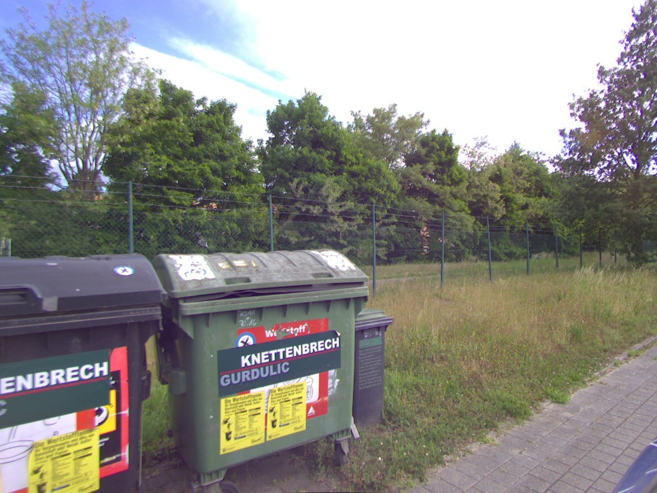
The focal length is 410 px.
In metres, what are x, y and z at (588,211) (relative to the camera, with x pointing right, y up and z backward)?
(11.74, 1.53, -18.21)

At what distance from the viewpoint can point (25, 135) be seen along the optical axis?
59.4 ft

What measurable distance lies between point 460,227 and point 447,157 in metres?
5.79

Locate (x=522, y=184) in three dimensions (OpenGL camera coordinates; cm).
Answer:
(1821, 558, -3798)

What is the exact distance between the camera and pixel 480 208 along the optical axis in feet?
123

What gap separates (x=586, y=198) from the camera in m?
19.0

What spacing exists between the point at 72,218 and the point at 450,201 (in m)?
23.7

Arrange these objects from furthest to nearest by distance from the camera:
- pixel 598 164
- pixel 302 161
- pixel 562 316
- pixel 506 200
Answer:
1. pixel 506 200
2. pixel 302 161
3. pixel 598 164
4. pixel 562 316

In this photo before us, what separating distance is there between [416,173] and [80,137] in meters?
20.6

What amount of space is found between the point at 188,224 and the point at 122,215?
4321 mm

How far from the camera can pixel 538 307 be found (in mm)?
8442

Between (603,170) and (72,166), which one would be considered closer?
(72,166)

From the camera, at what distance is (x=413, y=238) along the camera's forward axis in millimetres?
29655

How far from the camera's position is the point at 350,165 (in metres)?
27.2

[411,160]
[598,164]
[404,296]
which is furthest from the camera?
[411,160]

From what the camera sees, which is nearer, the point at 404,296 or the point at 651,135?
the point at 404,296

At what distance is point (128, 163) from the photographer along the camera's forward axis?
19.5 metres

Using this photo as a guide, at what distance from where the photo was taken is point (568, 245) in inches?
1761

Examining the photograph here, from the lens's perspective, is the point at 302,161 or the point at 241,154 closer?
the point at 241,154

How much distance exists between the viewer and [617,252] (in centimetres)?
2273

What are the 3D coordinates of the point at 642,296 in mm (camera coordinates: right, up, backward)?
(7169, -1100, -9191)

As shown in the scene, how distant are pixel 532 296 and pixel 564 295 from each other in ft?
2.24

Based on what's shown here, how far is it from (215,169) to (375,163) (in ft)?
36.4
